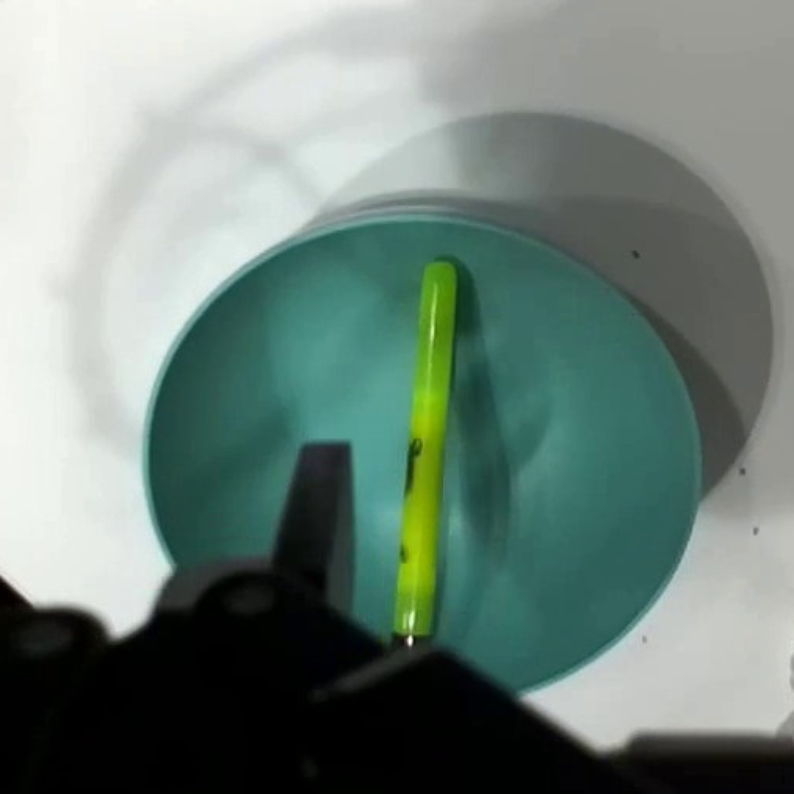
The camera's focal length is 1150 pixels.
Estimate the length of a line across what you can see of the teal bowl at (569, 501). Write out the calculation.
Physical size ≈ 16.8 cm
Edge pixels: (180, 337), (691, 527)
Size in the image = √((691 - 180)² + (527 - 337)²) = 545 px
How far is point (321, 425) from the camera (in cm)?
41.7
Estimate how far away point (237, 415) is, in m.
0.391
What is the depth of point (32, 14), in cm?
35.8
